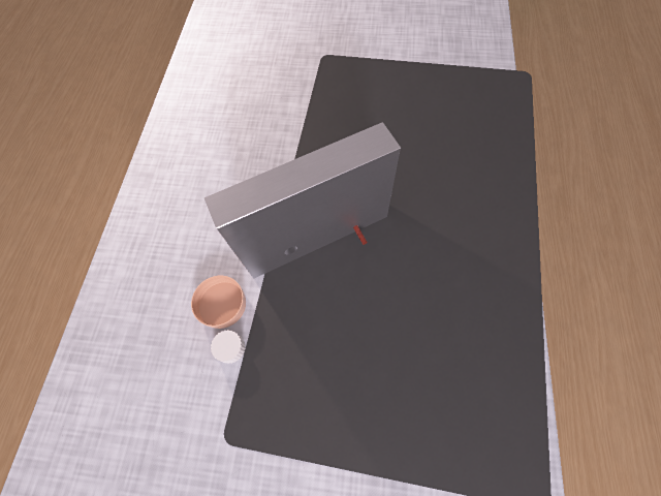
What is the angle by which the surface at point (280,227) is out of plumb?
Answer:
0°
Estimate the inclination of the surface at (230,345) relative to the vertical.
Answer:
90°
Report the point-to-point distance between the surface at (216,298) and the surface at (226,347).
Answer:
68 mm
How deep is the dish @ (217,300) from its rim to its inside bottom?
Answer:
19 mm
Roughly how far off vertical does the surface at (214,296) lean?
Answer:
90°
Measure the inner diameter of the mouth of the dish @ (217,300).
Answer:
59 mm
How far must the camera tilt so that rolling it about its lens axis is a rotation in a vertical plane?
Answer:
66°
